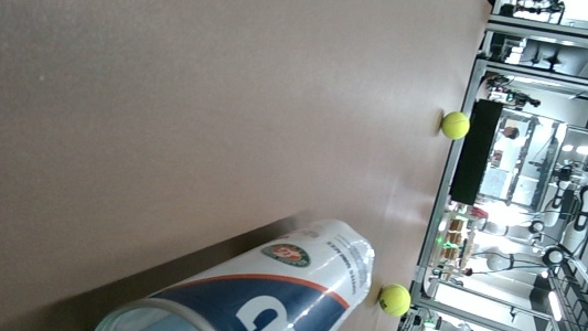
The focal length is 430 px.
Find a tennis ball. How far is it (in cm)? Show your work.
Pixel: (394, 300)
Edge pixels: (394, 284), (394, 315)
Apparent size = 315 - 284 = 31 px
Actual size ≈ 6.5 cm
Depth = focal length · actual size / apparent size = 430 · 6.5 / 31 = 90.2 cm
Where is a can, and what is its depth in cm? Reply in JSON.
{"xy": [252, 318], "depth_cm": 18.2}
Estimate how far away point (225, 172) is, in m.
0.23
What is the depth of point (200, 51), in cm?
18.7
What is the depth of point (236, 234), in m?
0.26
